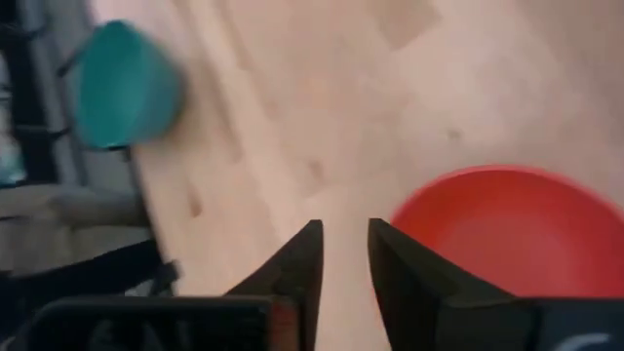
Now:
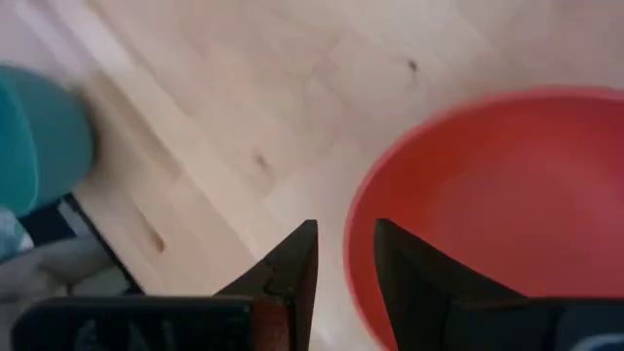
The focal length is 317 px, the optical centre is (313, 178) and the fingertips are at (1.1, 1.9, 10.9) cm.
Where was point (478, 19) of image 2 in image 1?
[508, 116]
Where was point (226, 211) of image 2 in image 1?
[270, 198]
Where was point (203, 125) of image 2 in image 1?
[278, 127]
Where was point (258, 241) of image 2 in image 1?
[288, 230]
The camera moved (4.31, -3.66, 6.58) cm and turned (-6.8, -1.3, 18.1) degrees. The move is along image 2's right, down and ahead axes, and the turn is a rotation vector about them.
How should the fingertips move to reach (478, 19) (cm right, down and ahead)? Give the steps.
Match in image 1: (508, 116)
Lens distortion: small, but the shift is too small to rely on once the turn is undone
Depth ~ 16.7 cm
Right of the camera ~ 8.8 cm
Down from the camera ~ -8.5 cm
From the fingertips = (right, down, depth) - fingertips = (8.8, -8.5, 16.7) - (1.1, 1.9, 10.9) = (7.7, -10.4, 5.8) cm
Between the fingers? no
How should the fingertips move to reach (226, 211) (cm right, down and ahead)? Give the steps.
Match in image 1: (270, 198)
Lens distortion: small
Corrected for the turn = (270, 198) rotated by (6.8, 1.3, -18.1) degrees = (280, 172)
Parallax in x = 280 - 226 = 54 px
Pixels from centre = 280 - 313 = -33 px
Depth = (focal length * move right - pixels from centre * move ahead) / parallax = (317 * 4.31 - (-33) * 6.58) / 54 = (1366.27 - (-217.14)) / 54 = 1583.41 / 54 = 29.3 cm
Right of the camera = (x - centre x) * depth / focal length = (226 - 313) * 29.3 / 317 = -8.0 cm
Down from the camera = (y - centre y) * depth / focal length = (211 - 178) * 29.3 / 317 = 3.1 cm
From the fingertips = (right, down, depth) - fingertips = (-8.0, 3.1, 29.3) - (1.1, 1.9, 10.9) = (-9.1, 1.2, 18.4) cm
Between the fingers? no
